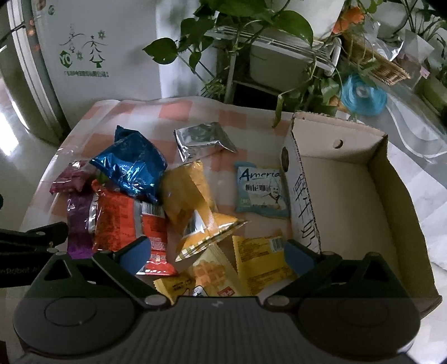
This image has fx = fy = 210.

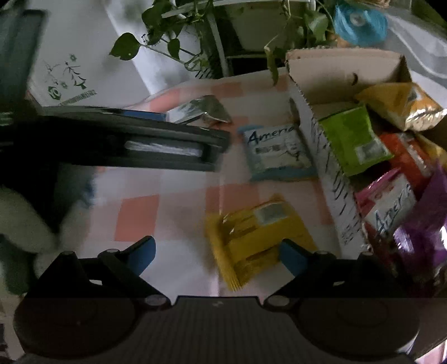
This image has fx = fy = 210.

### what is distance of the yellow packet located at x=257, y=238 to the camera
About 6.3 inches

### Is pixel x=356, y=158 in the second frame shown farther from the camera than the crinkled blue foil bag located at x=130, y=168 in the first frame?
No

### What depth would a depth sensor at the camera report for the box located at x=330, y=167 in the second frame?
About 5.8 inches

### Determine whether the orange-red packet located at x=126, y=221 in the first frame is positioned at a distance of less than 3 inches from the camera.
No

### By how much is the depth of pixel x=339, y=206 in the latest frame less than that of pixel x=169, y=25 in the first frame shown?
5.7 inches

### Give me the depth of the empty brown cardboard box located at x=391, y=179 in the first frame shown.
About 10.1 inches

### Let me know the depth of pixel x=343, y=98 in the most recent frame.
About 8.8 inches

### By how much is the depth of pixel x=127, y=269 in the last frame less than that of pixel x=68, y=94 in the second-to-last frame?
16.5 inches

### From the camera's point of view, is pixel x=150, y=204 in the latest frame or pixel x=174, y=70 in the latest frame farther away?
Pixel x=174, y=70 in the latest frame

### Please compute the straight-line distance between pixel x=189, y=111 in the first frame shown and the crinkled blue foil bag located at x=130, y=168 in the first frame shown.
About 8.4 inches

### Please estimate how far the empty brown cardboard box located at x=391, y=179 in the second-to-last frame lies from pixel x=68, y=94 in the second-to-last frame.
About 33.9 inches

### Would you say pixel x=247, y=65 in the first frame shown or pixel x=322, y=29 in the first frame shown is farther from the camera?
Pixel x=247, y=65 in the first frame shown

